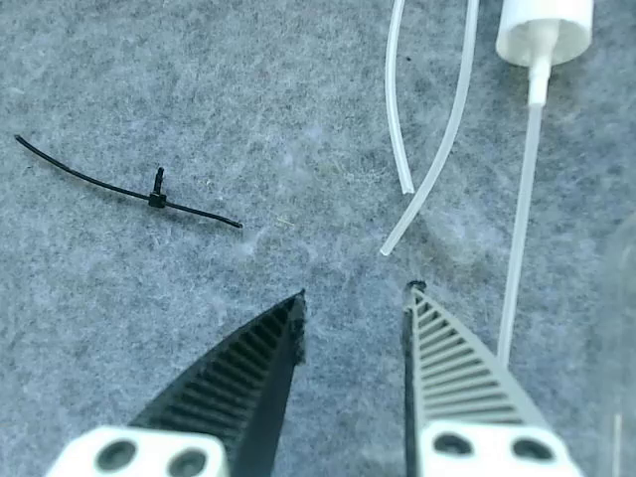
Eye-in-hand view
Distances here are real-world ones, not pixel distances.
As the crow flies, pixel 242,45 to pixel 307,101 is 0.034 metres.
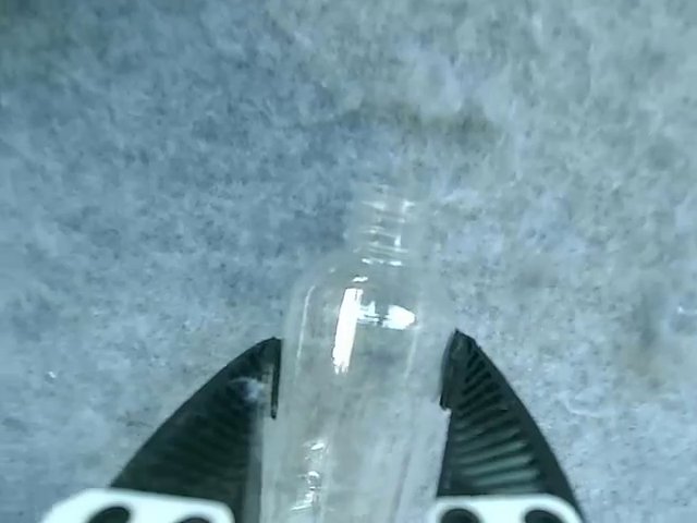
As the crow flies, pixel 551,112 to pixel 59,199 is 0.126 metres.
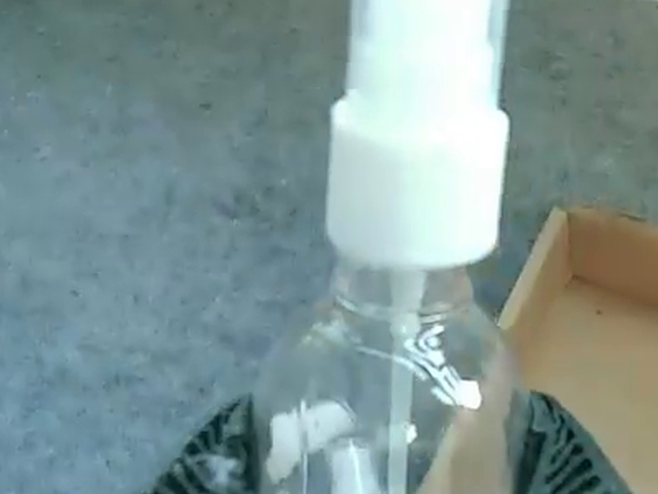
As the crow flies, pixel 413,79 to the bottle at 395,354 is 0.037 metres.
